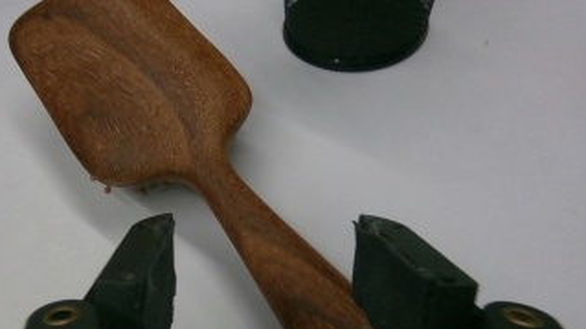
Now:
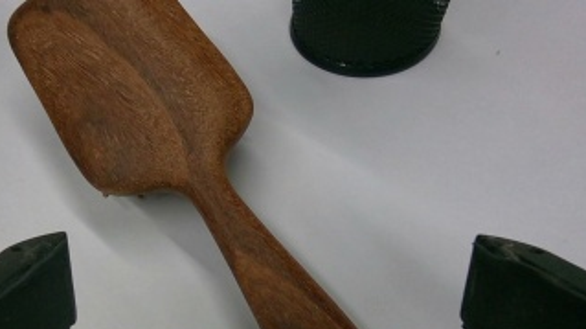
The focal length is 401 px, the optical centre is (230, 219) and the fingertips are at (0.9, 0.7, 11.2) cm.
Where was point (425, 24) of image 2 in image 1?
[413, 21]
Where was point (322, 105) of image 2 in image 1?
[318, 99]
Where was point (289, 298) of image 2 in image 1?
[299, 274]
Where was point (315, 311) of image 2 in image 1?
[326, 285]
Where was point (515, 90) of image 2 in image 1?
[506, 78]
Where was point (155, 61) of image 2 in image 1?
[154, 57]
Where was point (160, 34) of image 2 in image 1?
[158, 32]
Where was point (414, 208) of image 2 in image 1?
[416, 191]
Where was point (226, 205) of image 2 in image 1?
[230, 188]
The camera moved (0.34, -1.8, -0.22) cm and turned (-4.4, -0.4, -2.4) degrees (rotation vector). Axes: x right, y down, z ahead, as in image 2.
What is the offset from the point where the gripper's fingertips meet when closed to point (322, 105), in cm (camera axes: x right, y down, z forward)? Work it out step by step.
Same point in image 1: (318, 99)
Lens distortion: small
Corrected for the turn = (318, 99) rotated by (4.4, 0.4, 2.4) degrees = (329, 68)
Parallax in y = 68 - 105 = -37 px
Pixels from centre = 68 - 219 = -151 px
Depth = (focal length * move down - pixels from centre * move ahead) / parallax = (401 * (-1.8) - (-151) * (-0.22)) / (-37) = (-721.8 - 33.22) / (-37) = -755.02 / (-37) = 20.4 cm
Right of the camera = (x - centre x) * depth / focal length = (322 - 230) * 20.4 / 401 = 4.7 cm
Down from the camera = (y - centre y) * depth / focal length = (105 - 219) * 20.4 / 401 = -5.8 cm
From the fingertips = (right, down, depth) - fingertips = (4.7, -5.8, 20.4) - (0.9, 0.7, 11.2) = (3.8, -6.5, 9.2) cm
Between the fingers? no
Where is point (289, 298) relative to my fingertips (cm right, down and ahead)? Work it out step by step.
Same point in image 1: (299, 274)
Lens distortion: small
Corrected for the turn = (299, 274) rotated by (4.4, 0.4, 2.4) degrees = (300, 246)
Parallax in y = 246 - 298 = -52 px
Pixels from centre = 246 - 219 = 27 px
Depth = (focal length * move down - pixels from centre * move ahead) / parallax = (401 * (-1.8) - 27 * (-0.22)) / (-52) = (-721.8 - (-5.94)) / (-52) = -715.86 / (-52) = 13.8 cm
Right of the camera = (x - centre x) * depth / focal length = (289 - 230) * 13.8 / 401 = 2.0 cm
Down from the camera = (y - centre y) * depth / focal length = (298 - 219) * 13.8 / 401 = 2.7 cm
From the fingertips = (right, down, depth) - fingertips = (2.0, 2.7, 13.8) - (0.9, 0.7, 11.2) = (1.1, 2.0, 2.6) cm
Between the fingers? no
